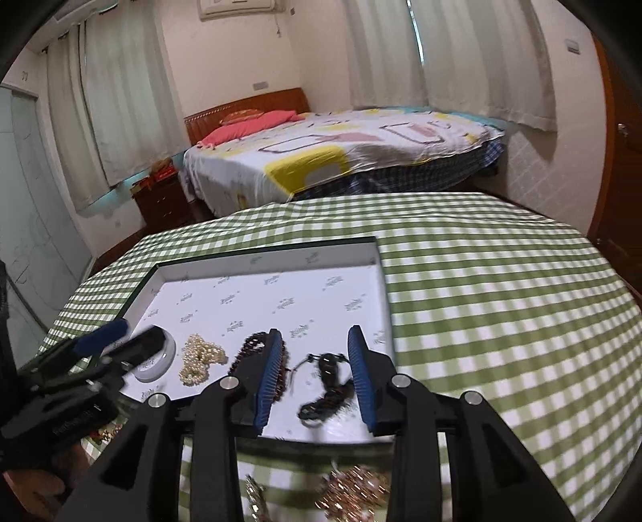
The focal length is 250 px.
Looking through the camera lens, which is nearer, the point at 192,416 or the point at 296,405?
the point at 192,416

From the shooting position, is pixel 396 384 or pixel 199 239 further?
pixel 199 239

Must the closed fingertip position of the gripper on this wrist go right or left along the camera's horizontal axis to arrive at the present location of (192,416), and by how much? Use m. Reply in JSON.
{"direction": "left", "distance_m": 0.041}

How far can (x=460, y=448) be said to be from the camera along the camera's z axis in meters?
0.05

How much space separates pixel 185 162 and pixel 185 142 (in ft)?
0.70

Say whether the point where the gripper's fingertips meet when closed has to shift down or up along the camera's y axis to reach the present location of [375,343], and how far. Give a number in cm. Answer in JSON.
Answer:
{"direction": "down", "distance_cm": 2.2}

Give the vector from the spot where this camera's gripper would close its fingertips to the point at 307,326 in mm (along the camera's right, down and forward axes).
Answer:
(-6, 12, 101)

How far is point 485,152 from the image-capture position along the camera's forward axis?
2.992ft

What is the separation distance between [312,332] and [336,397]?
0.07 meters

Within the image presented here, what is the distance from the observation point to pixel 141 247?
0.57m

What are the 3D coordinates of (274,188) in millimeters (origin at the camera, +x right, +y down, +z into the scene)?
(-84, -192, 516)

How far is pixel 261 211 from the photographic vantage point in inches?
19.19

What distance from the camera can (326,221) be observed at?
0.36 meters

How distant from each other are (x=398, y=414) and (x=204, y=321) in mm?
249

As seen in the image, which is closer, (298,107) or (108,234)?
(108,234)

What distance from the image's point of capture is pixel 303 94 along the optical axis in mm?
2268

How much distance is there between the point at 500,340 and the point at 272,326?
0.22 meters

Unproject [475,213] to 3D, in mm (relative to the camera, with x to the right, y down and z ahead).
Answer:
(298, -115, 369)

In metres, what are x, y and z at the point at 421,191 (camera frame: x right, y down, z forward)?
(0.388, -0.300, 0.779)

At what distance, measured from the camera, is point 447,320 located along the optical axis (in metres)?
0.20

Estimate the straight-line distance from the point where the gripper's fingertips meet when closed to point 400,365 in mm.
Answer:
94

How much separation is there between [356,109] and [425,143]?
142.6cm

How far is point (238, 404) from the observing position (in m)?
0.07

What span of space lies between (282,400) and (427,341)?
0.432ft

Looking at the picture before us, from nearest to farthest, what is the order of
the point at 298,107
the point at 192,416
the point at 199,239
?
the point at 192,416 < the point at 199,239 < the point at 298,107

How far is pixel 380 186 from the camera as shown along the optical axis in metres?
0.65

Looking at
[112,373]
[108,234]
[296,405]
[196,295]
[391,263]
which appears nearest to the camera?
[112,373]
